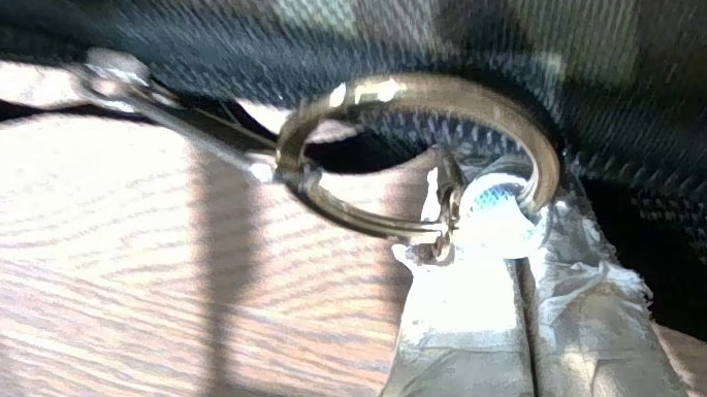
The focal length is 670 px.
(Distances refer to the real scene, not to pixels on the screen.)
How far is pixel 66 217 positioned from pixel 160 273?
52 mm

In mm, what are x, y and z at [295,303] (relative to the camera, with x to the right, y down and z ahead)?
(-25, 47, 304)

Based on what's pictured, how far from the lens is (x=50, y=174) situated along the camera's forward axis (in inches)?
12.87

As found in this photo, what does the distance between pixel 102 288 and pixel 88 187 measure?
2.08 inches

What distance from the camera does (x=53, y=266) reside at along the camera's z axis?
34.9 cm

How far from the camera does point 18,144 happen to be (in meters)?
0.328

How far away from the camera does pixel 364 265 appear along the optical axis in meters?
0.284

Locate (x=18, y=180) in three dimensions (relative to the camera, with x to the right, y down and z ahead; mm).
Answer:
(-154, -8, 336)

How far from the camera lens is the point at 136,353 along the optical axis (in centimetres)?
35.1

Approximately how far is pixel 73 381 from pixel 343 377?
6.16 inches

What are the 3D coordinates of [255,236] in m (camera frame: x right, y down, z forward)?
(-0.041, 0.017, 0.298)

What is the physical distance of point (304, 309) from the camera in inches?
11.92

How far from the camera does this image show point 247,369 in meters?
0.328

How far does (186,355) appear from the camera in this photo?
33.9cm

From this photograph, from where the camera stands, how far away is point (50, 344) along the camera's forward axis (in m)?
0.371
